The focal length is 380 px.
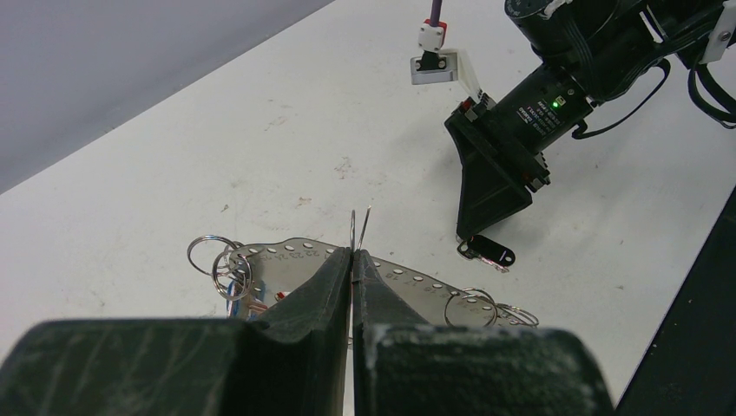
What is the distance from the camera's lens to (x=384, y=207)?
0.42 metres

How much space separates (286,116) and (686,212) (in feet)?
1.62

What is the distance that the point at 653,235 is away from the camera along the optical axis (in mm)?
365

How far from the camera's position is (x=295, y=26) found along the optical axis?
70.9cm

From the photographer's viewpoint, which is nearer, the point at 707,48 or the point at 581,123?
the point at 707,48

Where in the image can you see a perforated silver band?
(409, 276)

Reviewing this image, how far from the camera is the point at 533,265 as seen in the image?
0.36 meters

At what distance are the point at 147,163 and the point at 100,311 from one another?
0.22m

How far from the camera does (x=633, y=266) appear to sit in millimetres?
349

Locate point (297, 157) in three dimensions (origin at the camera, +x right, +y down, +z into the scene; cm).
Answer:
(-9.0, -7.3, 49.2)

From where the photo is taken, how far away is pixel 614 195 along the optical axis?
1.306ft

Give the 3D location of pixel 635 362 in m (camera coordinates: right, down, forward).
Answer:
(0.219, 0.122, 0.301)

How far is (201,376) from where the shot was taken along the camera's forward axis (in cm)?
3.1

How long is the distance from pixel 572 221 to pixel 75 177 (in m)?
0.64

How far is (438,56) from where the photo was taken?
306 millimetres

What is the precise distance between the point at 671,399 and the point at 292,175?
0.42m

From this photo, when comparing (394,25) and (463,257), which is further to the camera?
(394,25)

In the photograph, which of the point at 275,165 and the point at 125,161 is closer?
the point at 275,165
